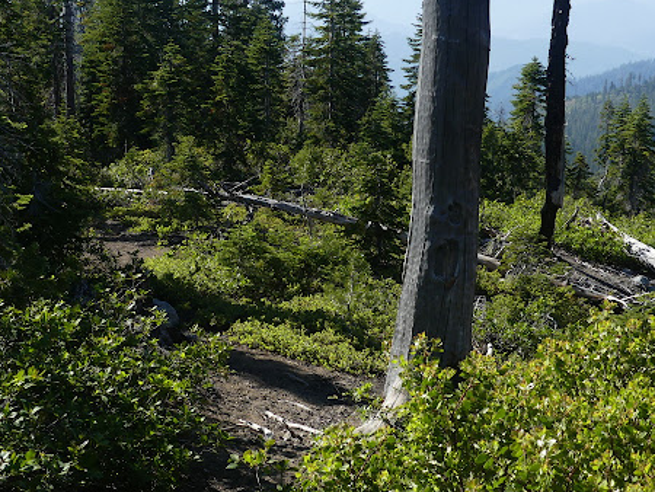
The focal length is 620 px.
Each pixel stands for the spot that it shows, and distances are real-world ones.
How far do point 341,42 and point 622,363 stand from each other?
1261 inches

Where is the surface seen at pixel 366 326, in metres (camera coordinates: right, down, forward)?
(0.65, 1.38, 10.55)

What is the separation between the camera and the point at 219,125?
27.2 metres

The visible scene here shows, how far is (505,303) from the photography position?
9662mm

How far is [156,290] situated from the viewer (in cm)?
1105

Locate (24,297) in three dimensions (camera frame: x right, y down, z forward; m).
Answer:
(-3.09, 0.53, 6.12)

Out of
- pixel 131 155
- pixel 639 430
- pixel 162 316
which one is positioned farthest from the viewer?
pixel 131 155

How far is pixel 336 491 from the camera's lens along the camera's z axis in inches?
123

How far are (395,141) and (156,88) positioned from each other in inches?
405

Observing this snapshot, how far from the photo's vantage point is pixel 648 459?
260 centimetres

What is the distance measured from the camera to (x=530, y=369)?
12.1ft

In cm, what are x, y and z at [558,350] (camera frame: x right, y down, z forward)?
(140, 64, 383)

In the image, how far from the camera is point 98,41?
30.4 m

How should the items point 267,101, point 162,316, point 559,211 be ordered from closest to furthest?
point 162,316 → point 559,211 → point 267,101

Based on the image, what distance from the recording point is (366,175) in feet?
43.7

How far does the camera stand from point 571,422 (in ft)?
9.46

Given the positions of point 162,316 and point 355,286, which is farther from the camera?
point 355,286

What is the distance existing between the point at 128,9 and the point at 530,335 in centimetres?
2790

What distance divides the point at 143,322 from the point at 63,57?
31942 mm

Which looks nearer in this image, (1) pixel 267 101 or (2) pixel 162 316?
(2) pixel 162 316

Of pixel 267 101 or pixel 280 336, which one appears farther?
pixel 267 101

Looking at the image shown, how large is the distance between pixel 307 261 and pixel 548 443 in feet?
34.0

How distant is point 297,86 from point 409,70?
265 inches
